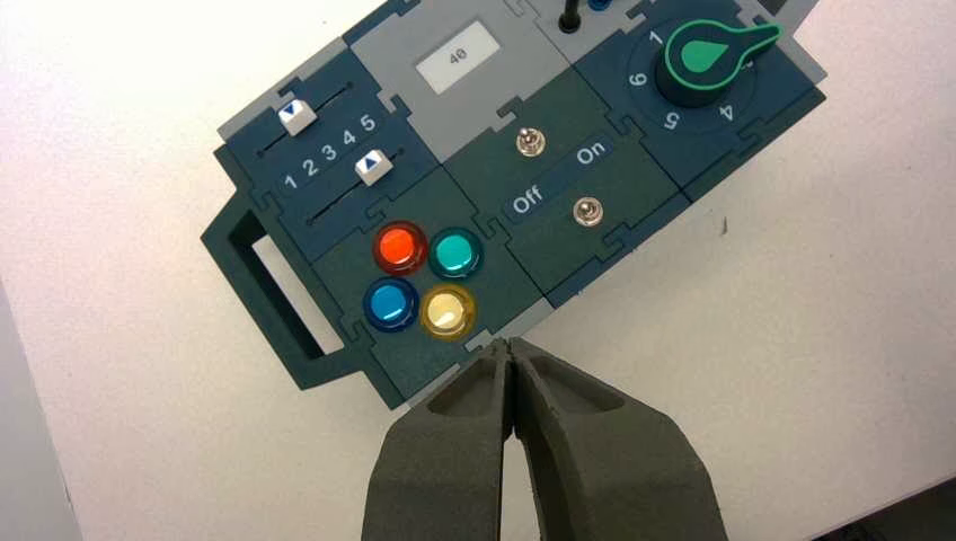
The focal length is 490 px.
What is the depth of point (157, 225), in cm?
39.3
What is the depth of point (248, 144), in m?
0.290
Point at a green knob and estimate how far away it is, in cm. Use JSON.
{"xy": [708, 59], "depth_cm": 25.9}
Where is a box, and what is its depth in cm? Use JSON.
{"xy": [395, 373], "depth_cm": 26.7}
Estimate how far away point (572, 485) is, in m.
0.066
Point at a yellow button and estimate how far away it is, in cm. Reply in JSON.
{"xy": [448, 312], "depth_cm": 26.3}
